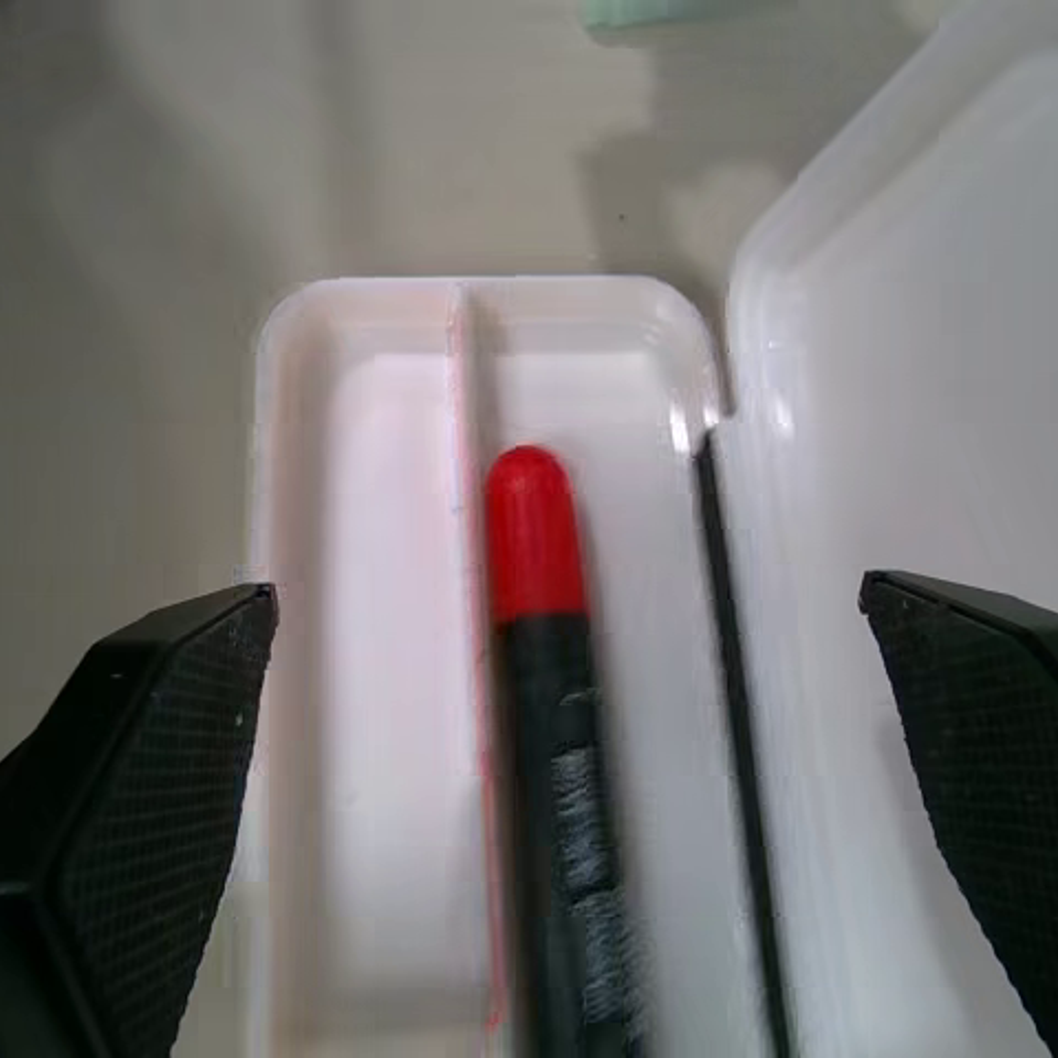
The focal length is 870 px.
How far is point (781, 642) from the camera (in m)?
0.173
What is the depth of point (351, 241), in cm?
20.8
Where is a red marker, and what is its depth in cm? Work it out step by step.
Location: (571, 924)
Opposite edges: (511, 758), (603, 749)
Size in the image = sqrt((603 - 511)^2 + (758 - 749)^2) = 92 px
True size: about 1.8 cm
Distance from the camera = focal length * true size / size in the image = 870 * 1.8 / 92 = 17.0 cm
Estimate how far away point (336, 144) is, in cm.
21.5
